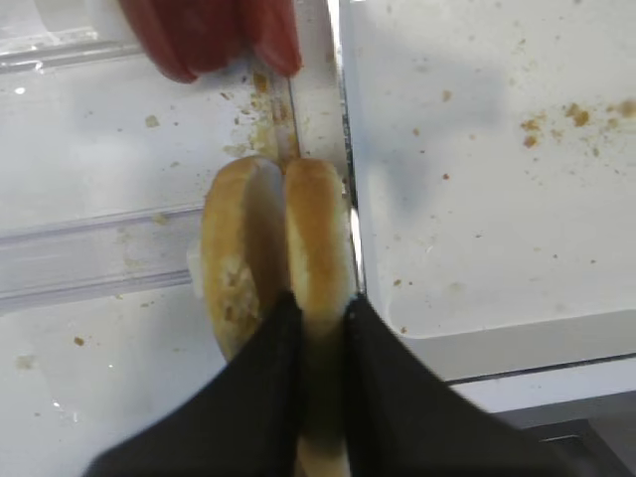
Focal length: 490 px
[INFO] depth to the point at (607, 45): 207 mm
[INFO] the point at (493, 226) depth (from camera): 225 mm
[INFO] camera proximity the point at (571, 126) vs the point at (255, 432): The point at (255, 432)
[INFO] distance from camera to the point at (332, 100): 210 mm
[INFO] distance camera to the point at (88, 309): 228 mm
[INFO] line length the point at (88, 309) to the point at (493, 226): 192 mm
